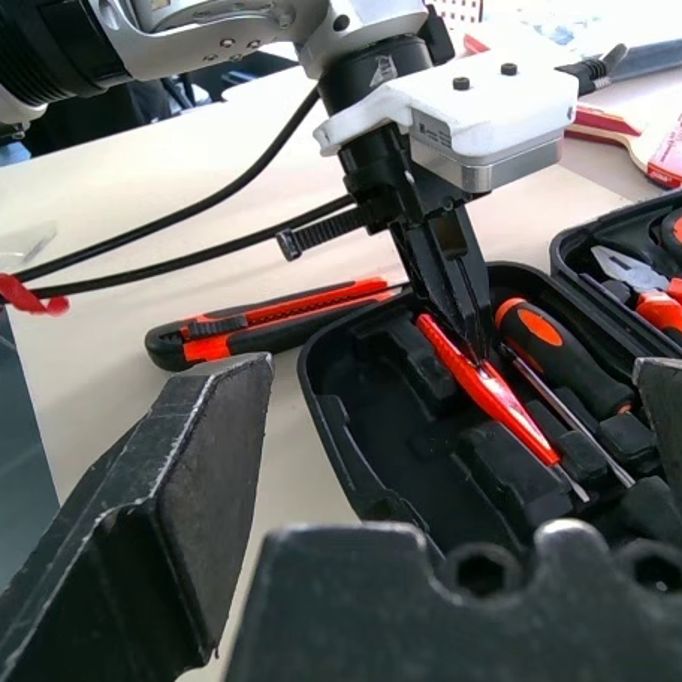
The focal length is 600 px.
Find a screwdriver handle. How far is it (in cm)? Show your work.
Position in the image: (537, 337)
Edge pixels: (545, 377), (579, 342)
Size in pixels = √((579 − 545)² + (377 − 342)²) = 49 px
Physical size ≈ 2.2 cm
Depth = focal length × physical size / size in pixels = 600 × 2.2 / 49 = 26.9 cm
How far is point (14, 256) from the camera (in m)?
0.402
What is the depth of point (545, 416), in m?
0.242
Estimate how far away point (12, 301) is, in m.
0.266
